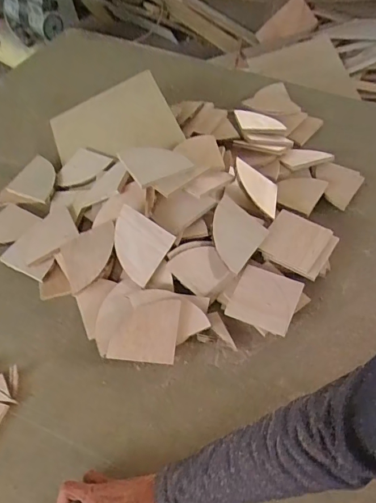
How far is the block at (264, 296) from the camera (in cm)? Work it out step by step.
Edge pixels: (224, 297), (290, 322)
True size ≈ 11.4 cm
Size in the image = √((290 - 224)² + (322 - 297)²) = 71 px
Focal length ≈ 420 px
Depth = focal length · true size / size in the image = 420 · 11.4 / 71 = 67.4 cm
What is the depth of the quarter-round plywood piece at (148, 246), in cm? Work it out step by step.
Edge pixels: (115, 220), (166, 254)
True size ≈ 9.9 cm
Size in the image = √((166 - 115)² + (254 - 220)²) = 61 px
Depth = focal length · true size / size in the image = 420 · 9.9 / 61 = 68.2 cm
